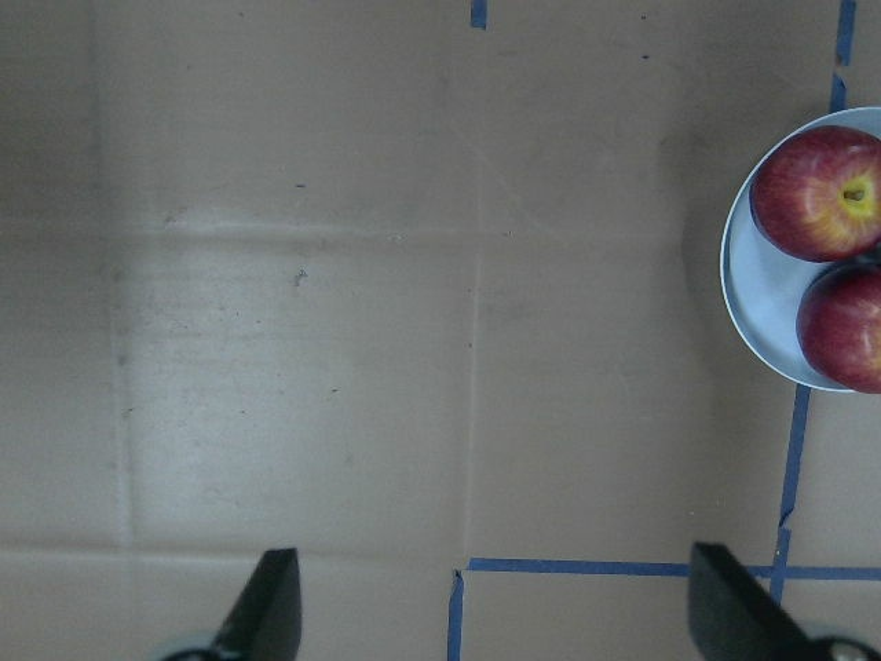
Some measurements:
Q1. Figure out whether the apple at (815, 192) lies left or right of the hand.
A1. Pretty sure it's right.

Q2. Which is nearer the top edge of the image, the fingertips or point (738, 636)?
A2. The fingertips are closer to the top edge than point (738, 636).

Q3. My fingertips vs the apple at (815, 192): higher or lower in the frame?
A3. In the frame, the fingertips appear lower than the apple at (815, 192).

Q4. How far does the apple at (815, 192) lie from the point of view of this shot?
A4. Close to 0.355 m.

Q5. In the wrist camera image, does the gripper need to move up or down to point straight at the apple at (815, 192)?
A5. Up.

